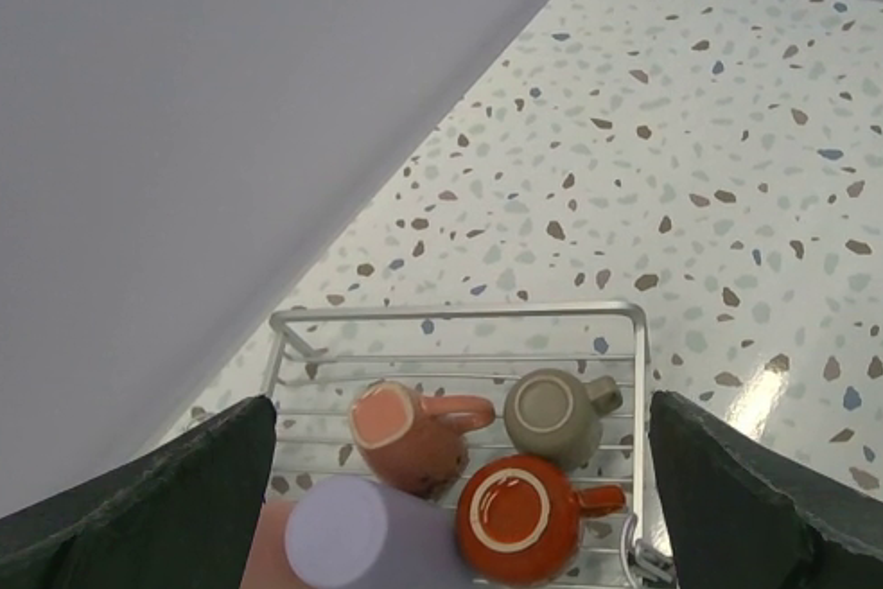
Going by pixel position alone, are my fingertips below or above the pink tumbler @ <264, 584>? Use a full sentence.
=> The fingertips appear above the pink tumbler @ <264, 584> in the photo.
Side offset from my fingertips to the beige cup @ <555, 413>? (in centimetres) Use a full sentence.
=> Lining my fingers up with the beige cup @ <555, 413> takes a sideways move of 4 centimetres right.
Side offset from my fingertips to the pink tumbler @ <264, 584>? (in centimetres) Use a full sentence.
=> Lining my fingers up with the pink tumbler @ <264, 584> takes a sideways move of 13 centimetres left.
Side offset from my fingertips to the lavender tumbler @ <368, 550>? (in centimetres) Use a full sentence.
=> Lining my fingers up with the lavender tumbler @ <368, 550> takes a sideways move of 6 centimetres left.
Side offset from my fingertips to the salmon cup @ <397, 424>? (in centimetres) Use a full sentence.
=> Lining my fingers up with the salmon cup @ <397, 424> takes a sideways move of 6 centimetres left.
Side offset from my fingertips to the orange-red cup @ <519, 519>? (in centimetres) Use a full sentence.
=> Lining my fingers up with the orange-red cup @ <519, 519> takes a sideways move of 2 centimetres right.
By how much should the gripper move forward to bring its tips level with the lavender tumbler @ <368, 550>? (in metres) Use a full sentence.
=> Along the tool axis, the lavender tumbler @ <368, 550> sits beyond the tool tip by 0.06 metres.
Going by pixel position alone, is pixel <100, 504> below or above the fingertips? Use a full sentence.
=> Pixel <100, 504> appears below the fingertips in the image.
